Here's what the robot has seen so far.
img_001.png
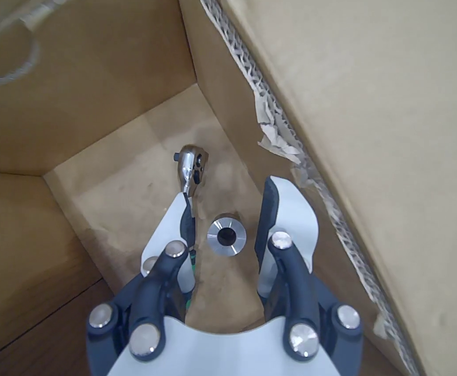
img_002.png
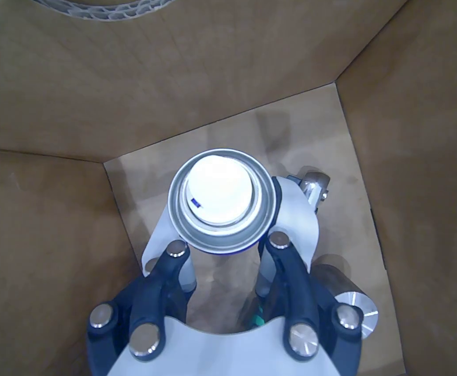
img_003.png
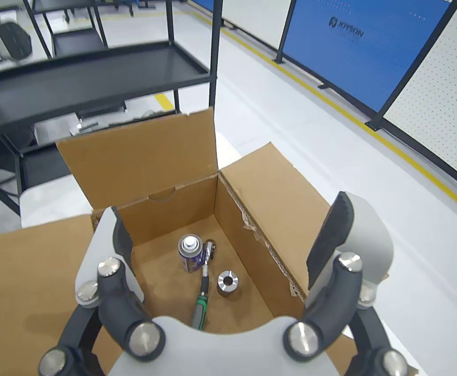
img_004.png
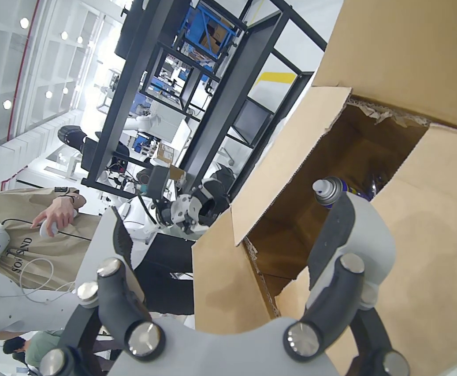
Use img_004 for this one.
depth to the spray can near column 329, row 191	26.7 cm.
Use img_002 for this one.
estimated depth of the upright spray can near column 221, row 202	8.7 cm.
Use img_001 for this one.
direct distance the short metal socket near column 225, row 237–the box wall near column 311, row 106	15.4 cm.
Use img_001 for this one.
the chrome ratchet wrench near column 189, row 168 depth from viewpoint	22.5 cm.
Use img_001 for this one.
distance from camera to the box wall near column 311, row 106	9.6 cm.
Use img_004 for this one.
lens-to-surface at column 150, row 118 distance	147.4 cm.
